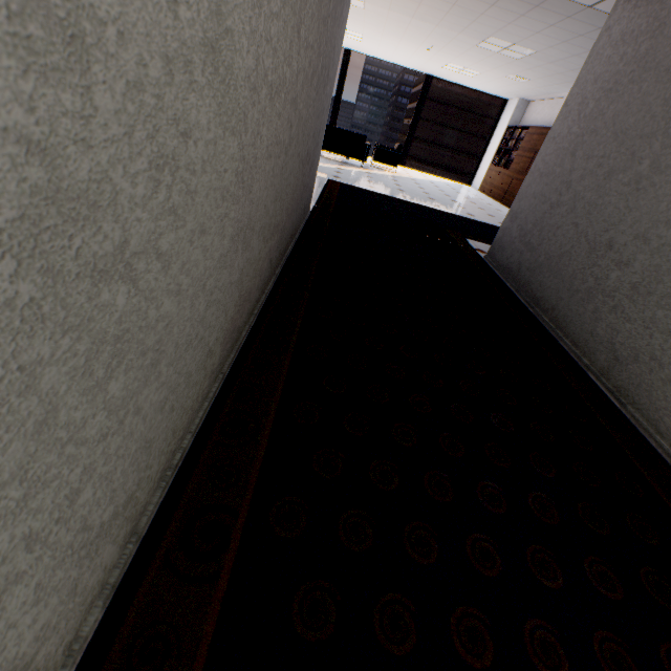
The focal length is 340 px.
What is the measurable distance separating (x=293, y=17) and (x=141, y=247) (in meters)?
1.18

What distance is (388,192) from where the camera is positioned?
7.05 m

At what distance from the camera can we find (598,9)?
4398 millimetres

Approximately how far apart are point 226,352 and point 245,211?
1.93 ft

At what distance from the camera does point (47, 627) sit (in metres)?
0.57

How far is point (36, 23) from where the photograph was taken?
312mm

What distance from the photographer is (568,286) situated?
2752 millimetres

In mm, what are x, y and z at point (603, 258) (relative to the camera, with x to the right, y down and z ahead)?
(1977, -569, 2477)

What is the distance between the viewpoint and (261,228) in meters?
1.53

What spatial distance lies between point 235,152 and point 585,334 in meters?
2.67

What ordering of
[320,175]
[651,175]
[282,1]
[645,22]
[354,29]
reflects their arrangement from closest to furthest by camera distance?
[282,1] < [651,175] < [645,22] < [320,175] < [354,29]

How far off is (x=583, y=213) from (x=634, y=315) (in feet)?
3.65

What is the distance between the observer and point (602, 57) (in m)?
3.01

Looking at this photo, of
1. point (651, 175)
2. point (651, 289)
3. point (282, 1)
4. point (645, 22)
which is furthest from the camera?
point (645, 22)

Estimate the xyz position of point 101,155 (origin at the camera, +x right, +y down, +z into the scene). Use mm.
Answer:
(-303, -232, 434)

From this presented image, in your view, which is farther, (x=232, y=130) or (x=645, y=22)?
(x=645, y=22)

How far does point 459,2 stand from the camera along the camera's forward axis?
5406mm

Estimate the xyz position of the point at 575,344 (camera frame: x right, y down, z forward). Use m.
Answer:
(1.82, 0.07, 2.55)

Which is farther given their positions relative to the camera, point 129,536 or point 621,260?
point 621,260

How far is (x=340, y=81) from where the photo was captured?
12125mm

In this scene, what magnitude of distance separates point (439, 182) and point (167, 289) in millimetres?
12813

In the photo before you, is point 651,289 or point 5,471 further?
point 651,289

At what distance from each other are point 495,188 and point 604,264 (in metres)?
10.7
